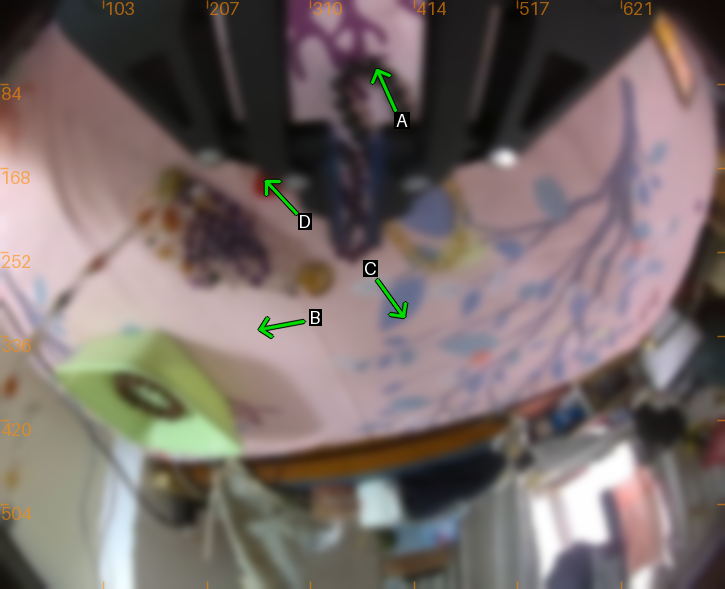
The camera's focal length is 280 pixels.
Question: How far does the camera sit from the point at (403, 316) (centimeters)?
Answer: 20.4

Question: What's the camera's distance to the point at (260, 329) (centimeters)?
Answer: 19.7

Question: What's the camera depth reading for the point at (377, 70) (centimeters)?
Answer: 9.5

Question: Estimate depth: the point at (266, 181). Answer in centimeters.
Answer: 12.3

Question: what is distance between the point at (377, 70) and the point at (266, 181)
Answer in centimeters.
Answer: 7.7

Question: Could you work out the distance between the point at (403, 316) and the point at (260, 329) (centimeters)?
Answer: 10.6

